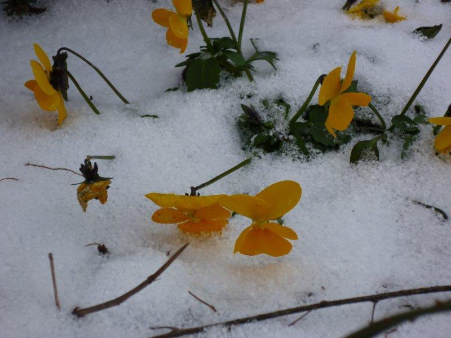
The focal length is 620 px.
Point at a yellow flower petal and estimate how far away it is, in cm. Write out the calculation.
Position in the image: (265, 243)
Edges: (244, 241), (291, 246)
Size in the image = sqrt((291 - 244)^2 + (246 - 241)^2) = 47 px
True size: about 2.5 cm
Distance from the camera = focal length * true size / size in the image = 620 * 2.5 / 47 = 33.0 cm
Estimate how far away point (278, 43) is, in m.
0.48
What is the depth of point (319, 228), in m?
0.37
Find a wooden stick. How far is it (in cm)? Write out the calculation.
Position in the image: (132, 291)
Edges: (78, 316), (188, 244)
Size in the image = sqrt((188 - 78)^2 + (316 - 244)^2) = 131 px
True size: about 6.3 cm
Distance from the camera = focal length * true size / size in the image = 620 * 6.3 / 131 = 29.8 cm
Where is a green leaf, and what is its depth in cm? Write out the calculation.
Position in the image: (203, 74)
Edges: (186, 84), (219, 64)
Size in the image = sqrt((219 - 186)^2 + (84 - 64)^2) = 39 px
True size: about 2.7 cm
Distance from the camera = focal length * true size / size in the image = 620 * 2.7 / 39 = 42.9 cm
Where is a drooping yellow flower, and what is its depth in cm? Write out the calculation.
Position in the image: (340, 98)
Edges: (335, 136), (354, 50)
Size in the image = sqrt((354 - 335)^2 + (136 - 50)^2) = 88 px
True size: about 5.2 cm
Distance from the camera = focal length * true size / size in the image = 620 * 5.2 / 88 = 36.6 cm
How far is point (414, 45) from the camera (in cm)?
48.6
